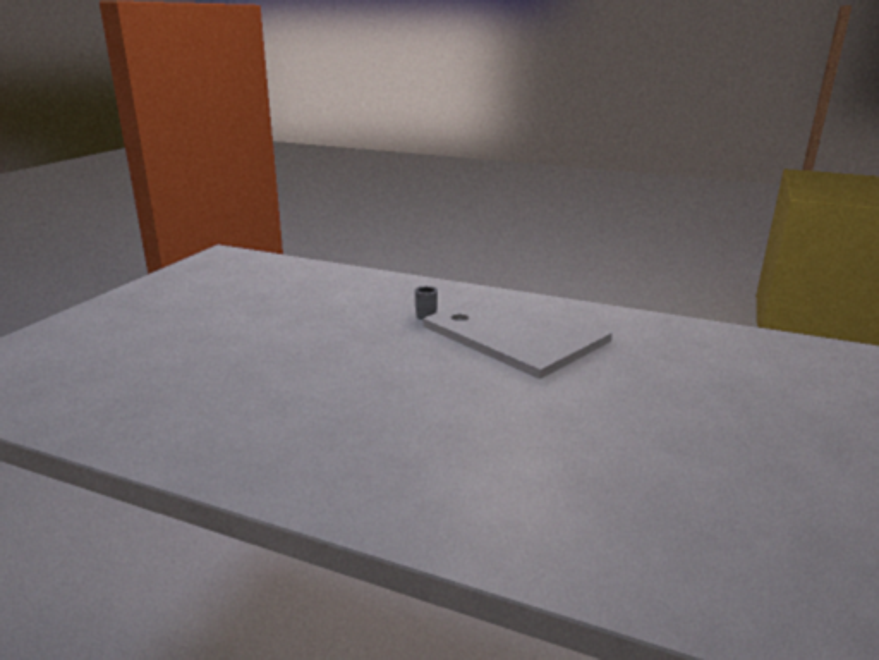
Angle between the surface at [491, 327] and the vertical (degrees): 90
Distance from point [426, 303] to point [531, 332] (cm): 15.0
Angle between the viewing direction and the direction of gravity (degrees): 65
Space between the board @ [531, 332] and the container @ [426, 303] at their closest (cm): 0.8
